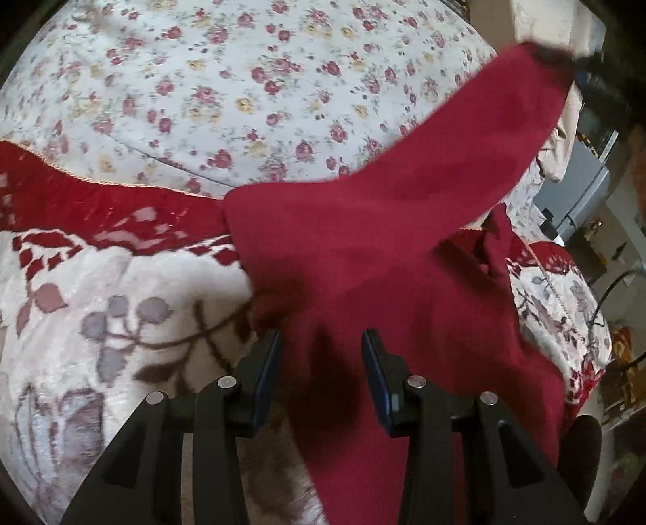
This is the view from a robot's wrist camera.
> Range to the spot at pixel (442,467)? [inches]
About 1.6 inches from the camera.
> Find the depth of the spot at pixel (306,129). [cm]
The depth is 30.1 centimetres.
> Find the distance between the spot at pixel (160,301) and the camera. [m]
The camera is 0.155 metres from the spot at pixel (160,301).
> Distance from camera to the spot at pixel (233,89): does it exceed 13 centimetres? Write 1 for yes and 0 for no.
1
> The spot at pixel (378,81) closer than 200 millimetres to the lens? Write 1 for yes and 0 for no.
0
